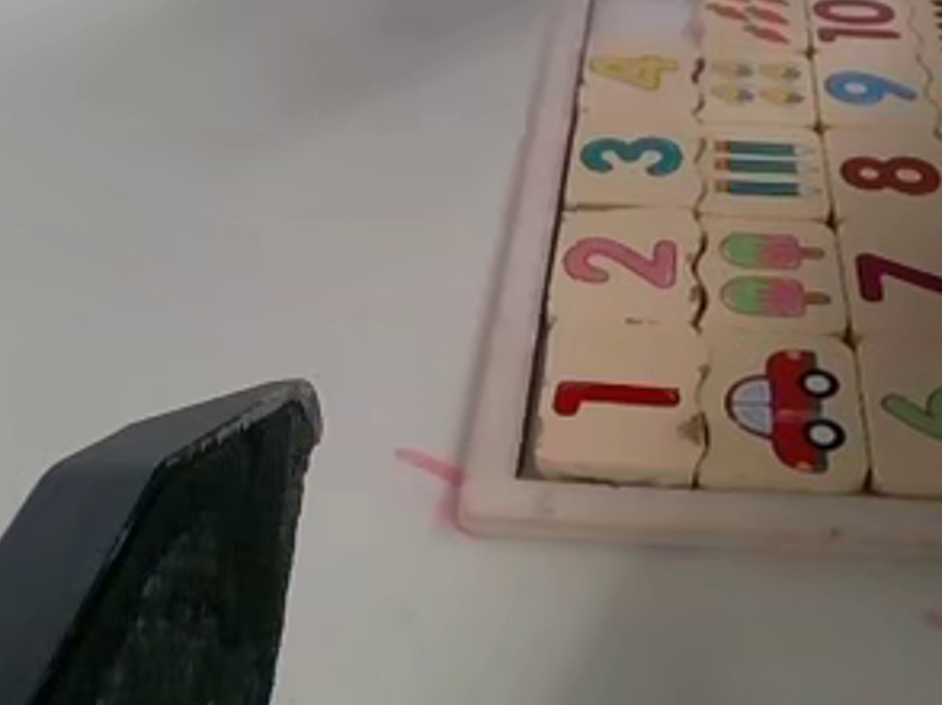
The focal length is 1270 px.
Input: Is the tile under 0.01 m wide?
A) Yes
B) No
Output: B) No
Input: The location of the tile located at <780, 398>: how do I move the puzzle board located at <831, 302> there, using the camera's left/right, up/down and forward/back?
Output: 0.01 m left; 0.02 m down; 0.02 m back.
